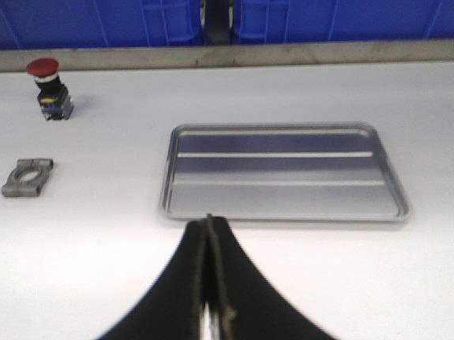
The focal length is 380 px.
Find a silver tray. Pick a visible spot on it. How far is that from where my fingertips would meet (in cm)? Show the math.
Where the fingertips would meet: at (207, 247), depth ~ 11.7 cm
Silver tray: at (305, 171), depth ~ 39.9 cm
Forward = object depth - fingertip depth = 39.9 - 11.7 = 28.2 cm
Right of the fingertips ~ 10.2 cm
Down from the fingertips ~ -0.3 cm
Distance = sqrt(forward**2 + right**2 + down**2) = sqrt(28.2**2 + 10.2**2 + (-0.3)**2) = 30.0 cm
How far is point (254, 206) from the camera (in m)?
0.370
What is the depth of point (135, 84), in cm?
55.3
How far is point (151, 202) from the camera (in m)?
0.385
